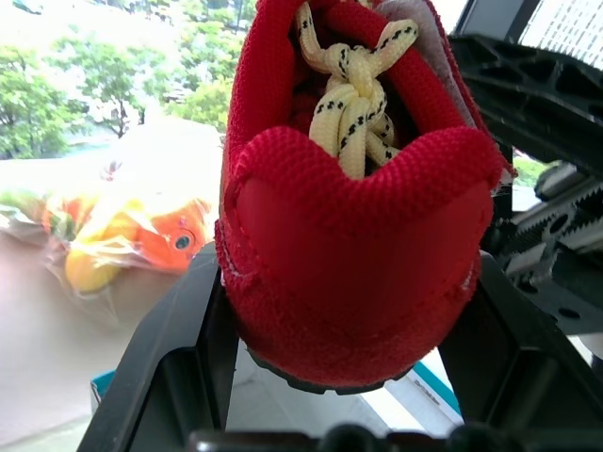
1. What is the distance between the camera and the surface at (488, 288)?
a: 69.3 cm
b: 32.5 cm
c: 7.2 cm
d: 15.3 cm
c
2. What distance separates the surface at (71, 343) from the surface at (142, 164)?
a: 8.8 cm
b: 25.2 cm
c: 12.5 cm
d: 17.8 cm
d
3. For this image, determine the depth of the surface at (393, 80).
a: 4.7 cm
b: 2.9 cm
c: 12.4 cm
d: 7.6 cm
d
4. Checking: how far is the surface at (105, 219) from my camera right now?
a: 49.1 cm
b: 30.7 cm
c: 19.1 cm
b
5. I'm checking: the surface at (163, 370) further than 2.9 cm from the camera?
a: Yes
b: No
a
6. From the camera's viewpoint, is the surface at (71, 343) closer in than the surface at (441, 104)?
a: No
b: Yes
a
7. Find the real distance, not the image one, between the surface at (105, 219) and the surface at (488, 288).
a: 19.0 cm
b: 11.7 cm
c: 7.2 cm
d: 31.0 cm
d
